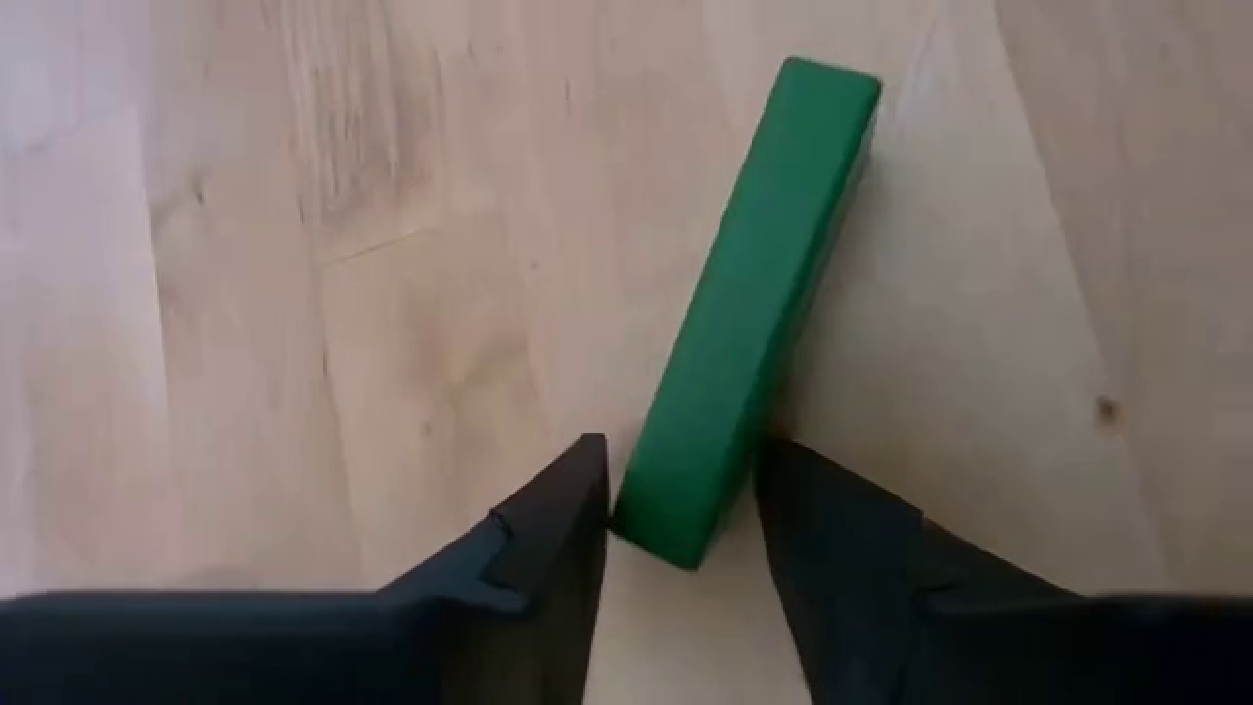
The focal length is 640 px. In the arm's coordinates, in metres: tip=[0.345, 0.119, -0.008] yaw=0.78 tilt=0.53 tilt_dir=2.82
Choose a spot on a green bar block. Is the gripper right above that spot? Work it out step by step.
Green bar block: pixel (754, 304)
Going straight down, the gripper lands at: (689, 469)
Gap right in the image ≈ 0.014 m
Gap up in the image ≈ 0.023 m
Image right, in the arm's axes = (cos(yaw), sin(yaw)) = (cos(0.78), sin(0.78)) = (0.711, 0.703)
Image up, in the arm's axes = (-sin(yaw), cos(yaw)) = (-0.703, 0.711)
Move = gap right × image right + gap up × image up = 0.014 × (0.711, 0.703) + 0.023 × (-0.703, 0.711) = (-0.006, 0.026) m
Goal = tip + move = (0.345, 0.119) + (-0.006, 0.026) = (0.339, 0.145) m
Length of the move = √((-0.006)² + 0.026²) = 0.027 m
Lined up (within 0.02 m)? 0.027 ≥ 0.02, so no
